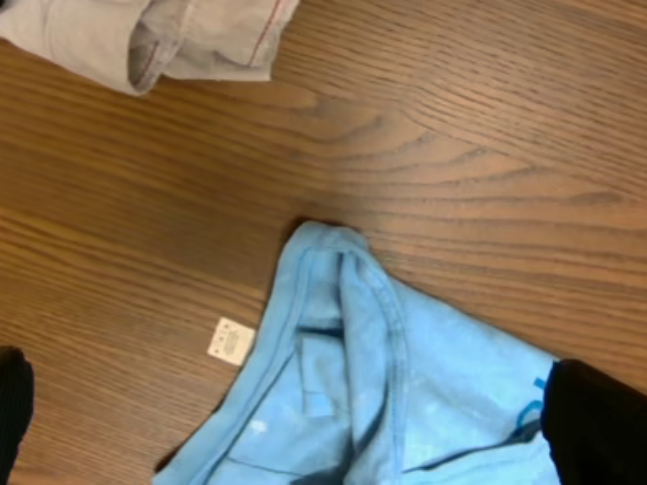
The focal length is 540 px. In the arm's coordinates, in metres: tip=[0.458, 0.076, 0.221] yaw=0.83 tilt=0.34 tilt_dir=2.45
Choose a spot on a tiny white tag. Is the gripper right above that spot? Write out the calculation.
Tiny white tag: at (232, 338)
Going straight down, the gripper lands at: (297, 201)
Offset right in the picture: about -0.039 m
Offset up in the picture: about -0.086 m
Picture right, in the arm's axes = (cos(yaw), sin(yaw)) = (cos(0.83), sin(0.83)) = (0.675, 0.738)
Picture up, in the arm's axes = (-sin(yaw), cos(yaw)) = (-0.738, 0.675)
Move = offset right * picture right + offset up * picture up = -0.039 * (0.675, 0.738) + (-0.086) * (-0.738, 0.675) = (0.037, -0.087) m
New position = tip + move = (0.458, 0.076) + (0.037, -0.087) = (0.495, -0.011) m
Length of the move = sqrt(0.037^2 + (-0.087)^2) = 0.095 m
Lined up (within 0.02 m)? 0.095 >= 0.02, so no
